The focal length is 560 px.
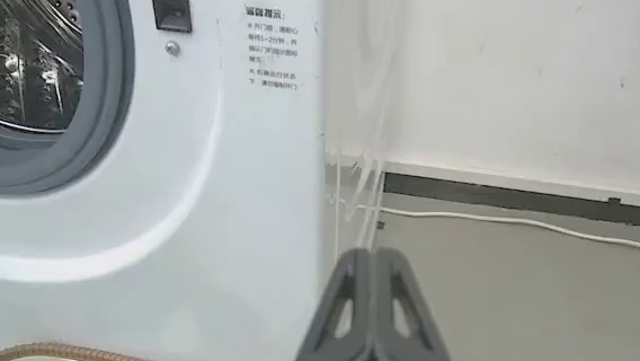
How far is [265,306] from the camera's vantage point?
17.57 inches

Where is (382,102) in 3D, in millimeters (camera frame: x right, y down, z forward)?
(80, -100, 712)

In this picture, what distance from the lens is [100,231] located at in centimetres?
47.1

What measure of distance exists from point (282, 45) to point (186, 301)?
0.245m

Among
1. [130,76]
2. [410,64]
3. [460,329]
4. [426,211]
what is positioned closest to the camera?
[130,76]

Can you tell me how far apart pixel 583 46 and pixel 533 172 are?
8.33 inches

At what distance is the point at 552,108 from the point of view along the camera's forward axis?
0.838 metres

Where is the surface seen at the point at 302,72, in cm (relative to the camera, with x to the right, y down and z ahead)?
(-1.0, -6.3, 32.9)

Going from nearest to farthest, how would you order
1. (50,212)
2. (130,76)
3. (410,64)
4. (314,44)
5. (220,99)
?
(314,44), (220,99), (130,76), (50,212), (410,64)

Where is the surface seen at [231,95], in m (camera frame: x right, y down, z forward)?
(-0.054, -0.052, 0.348)

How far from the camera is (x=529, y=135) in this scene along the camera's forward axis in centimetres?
87.0

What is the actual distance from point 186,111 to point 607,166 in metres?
0.733

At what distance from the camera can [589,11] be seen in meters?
0.758

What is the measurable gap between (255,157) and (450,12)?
54.0 centimetres

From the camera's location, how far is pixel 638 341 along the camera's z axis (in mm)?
717

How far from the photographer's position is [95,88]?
389mm

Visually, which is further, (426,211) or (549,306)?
(426,211)

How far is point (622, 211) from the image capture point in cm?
88.8

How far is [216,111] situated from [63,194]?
174 millimetres

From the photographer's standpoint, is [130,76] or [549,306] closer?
[130,76]

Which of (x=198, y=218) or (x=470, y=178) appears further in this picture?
(x=470, y=178)

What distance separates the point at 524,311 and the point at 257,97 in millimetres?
588

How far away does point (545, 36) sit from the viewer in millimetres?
788
